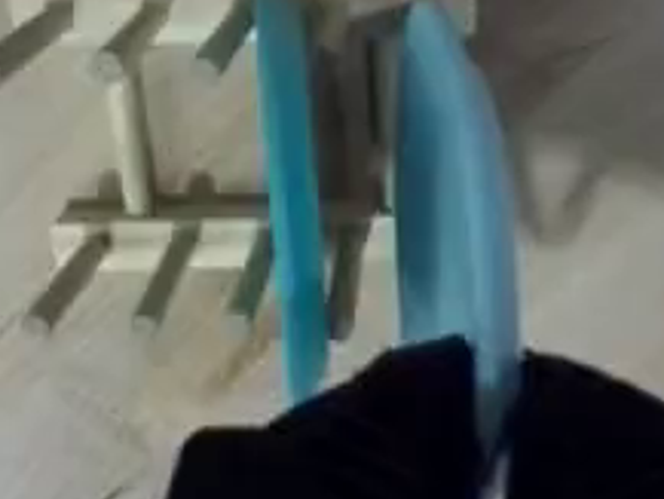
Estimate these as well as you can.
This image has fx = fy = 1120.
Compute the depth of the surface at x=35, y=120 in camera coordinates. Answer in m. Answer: It's roughly 0.344 metres from the lens.
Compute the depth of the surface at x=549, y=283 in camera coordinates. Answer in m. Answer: It's roughly 0.349 metres from the lens.
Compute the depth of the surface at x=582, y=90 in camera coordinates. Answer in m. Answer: It's roughly 0.323 metres from the lens.
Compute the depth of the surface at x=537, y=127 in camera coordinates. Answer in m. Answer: It's roughly 0.330 metres from the lens.
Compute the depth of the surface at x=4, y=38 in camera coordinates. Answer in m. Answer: It's roughly 0.335 metres from the lens.
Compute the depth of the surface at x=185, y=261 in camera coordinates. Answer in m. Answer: It's roughly 0.335 metres from the lens.
